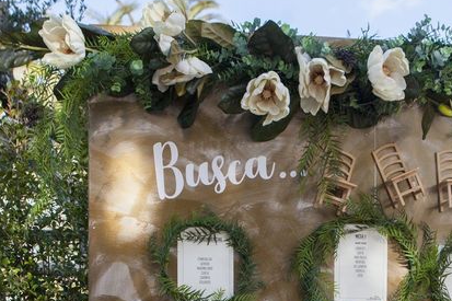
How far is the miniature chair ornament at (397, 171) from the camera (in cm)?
302.5
